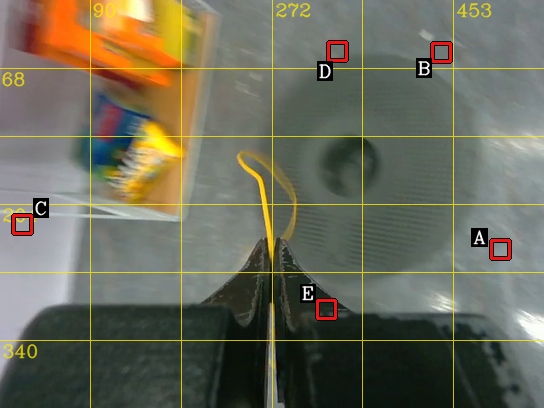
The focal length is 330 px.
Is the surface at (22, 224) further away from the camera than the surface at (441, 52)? Yes.
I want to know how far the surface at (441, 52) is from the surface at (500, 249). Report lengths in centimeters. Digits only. 19.3
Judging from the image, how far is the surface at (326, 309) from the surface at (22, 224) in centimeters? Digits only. 69.6
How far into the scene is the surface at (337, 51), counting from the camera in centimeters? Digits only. 37.4
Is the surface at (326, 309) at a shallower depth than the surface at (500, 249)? Yes.
